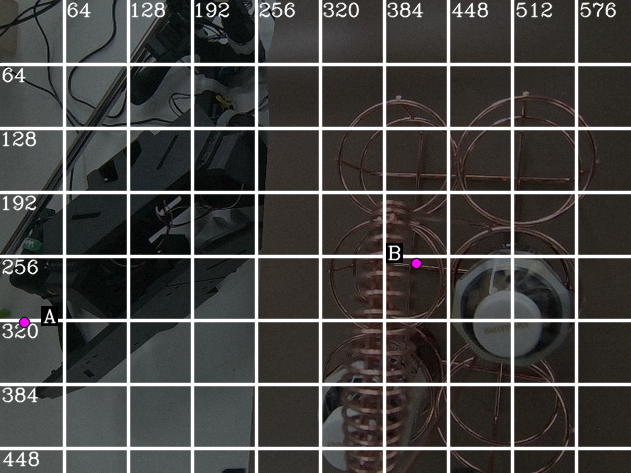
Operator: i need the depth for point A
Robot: The range from the camera to point A is 0.794 metres.
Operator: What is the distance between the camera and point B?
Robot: The camera depth at point B is 0.444 metres.
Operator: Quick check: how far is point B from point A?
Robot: Between point B and point A, the distance is 0.707 metres.
